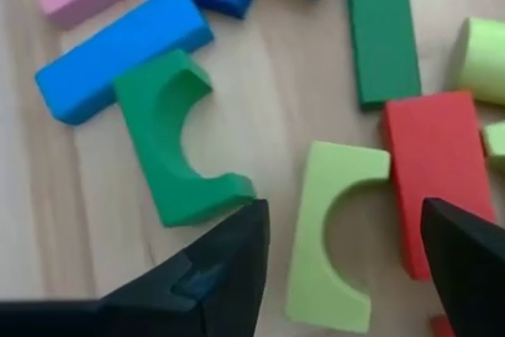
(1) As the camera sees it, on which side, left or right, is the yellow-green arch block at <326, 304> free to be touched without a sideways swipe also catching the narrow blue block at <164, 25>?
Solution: right
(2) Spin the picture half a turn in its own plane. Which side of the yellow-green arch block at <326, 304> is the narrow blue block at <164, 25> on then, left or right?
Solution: right
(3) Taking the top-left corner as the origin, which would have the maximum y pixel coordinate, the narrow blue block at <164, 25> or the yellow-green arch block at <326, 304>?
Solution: the yellow-green arch block
